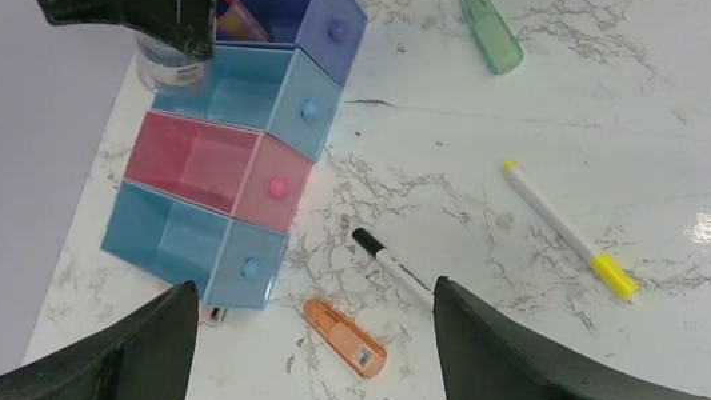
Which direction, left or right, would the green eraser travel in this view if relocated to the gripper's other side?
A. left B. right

A.

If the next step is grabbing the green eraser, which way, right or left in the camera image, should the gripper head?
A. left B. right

B.

